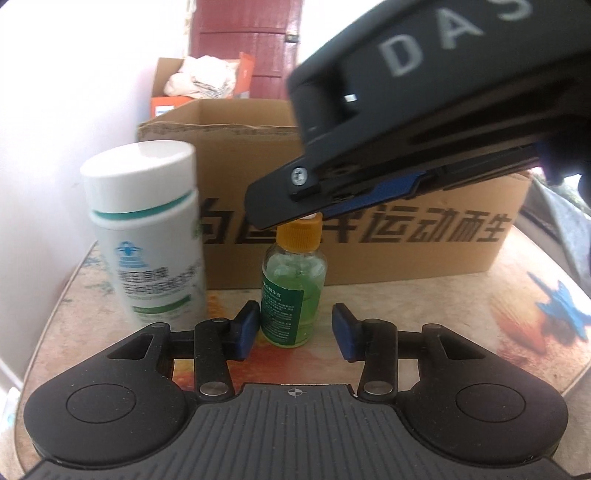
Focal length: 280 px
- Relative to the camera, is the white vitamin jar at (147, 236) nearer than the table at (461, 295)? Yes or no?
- Yes.
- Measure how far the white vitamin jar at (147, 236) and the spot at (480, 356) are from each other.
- Measured point to point, the white vitamin jar at (147, 236) and the spot at (480, 356) are 4.8in apart.
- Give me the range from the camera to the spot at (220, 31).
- The camera is separated from the spot at (220, 31) by 57.4in.
